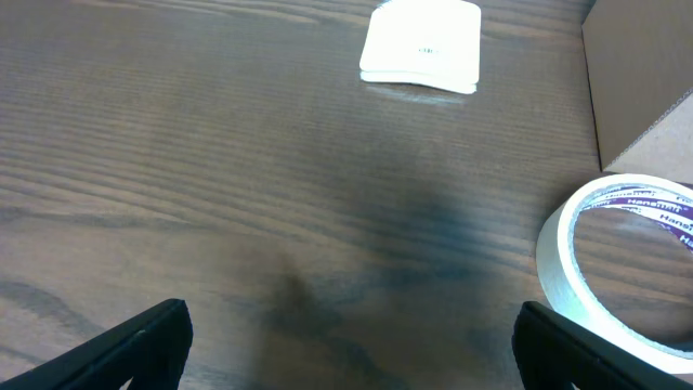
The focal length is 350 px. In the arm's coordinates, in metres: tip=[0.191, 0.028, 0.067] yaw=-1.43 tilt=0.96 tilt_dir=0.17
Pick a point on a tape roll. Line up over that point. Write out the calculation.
Tape roll: at (645, 195)
Going straight down, the gripper lands at: (351, 349)
Error right in the image ≈ 0.150 m
Error up in the image ≈ 0.071 m
Image right, in the arm's axes = (cos(yaw), sin(yaw)) = (cos(-1.43), sin(-1.43)) = (0.140, -0.990)
Image up, in the arm's axes = (-sin(yaw), cos(yaw)) = (0.990, 0.140)
Move = error right × image right + error up × image up = 0.150 × (0.140, -0.990) + 0.071 × (0.990, 0.140) = (0.091, -0.139) m
Target = tip + move = (0.191, 0.028) + (0.091, -0.139) = (0.282, -0.111) m
Length of the move = √(0.091² + (-0.139)²) = 0.166 m
Lined up before the move (within 0.02 m)? 0.166 ≥ 0.02, so no
